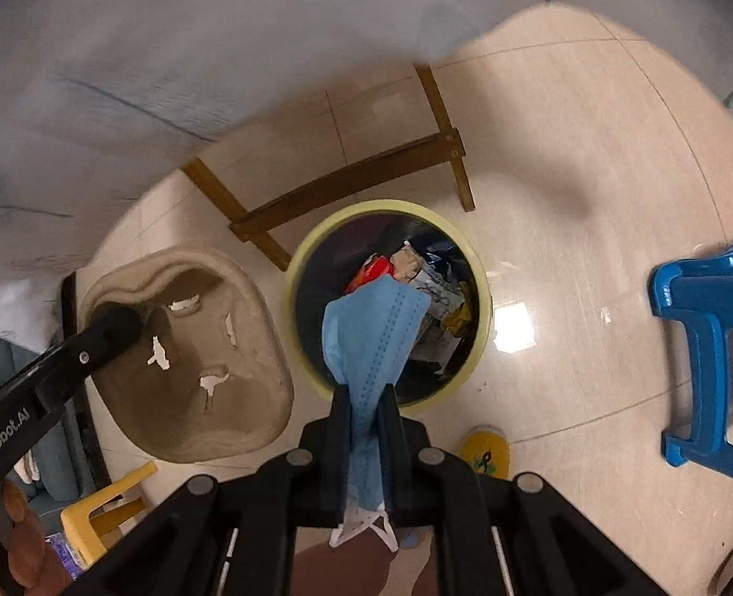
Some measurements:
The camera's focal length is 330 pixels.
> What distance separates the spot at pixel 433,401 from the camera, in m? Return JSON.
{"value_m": 0.314}
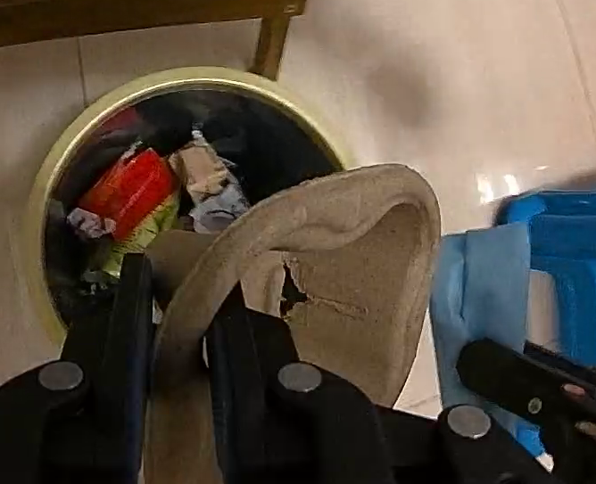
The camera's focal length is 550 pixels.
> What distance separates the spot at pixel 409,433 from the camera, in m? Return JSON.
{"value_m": 0.082}
